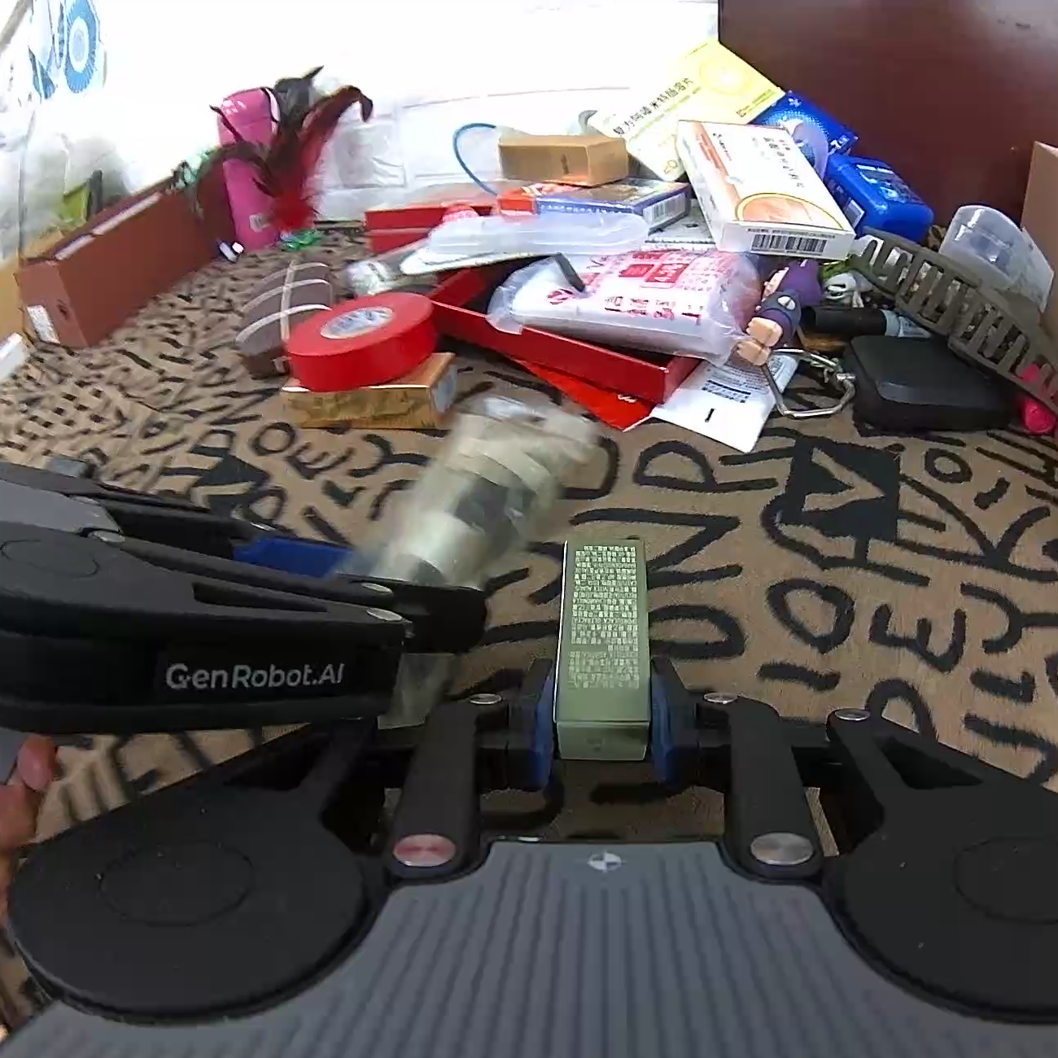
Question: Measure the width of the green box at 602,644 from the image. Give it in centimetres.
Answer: Looks like 2.1 cm.

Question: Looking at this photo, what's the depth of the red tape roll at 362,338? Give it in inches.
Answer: I'd say 9.9 in.

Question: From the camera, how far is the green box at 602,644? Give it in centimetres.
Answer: Around 13.6 cm.

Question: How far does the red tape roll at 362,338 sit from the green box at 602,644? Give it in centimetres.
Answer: roughly 19.2 cm

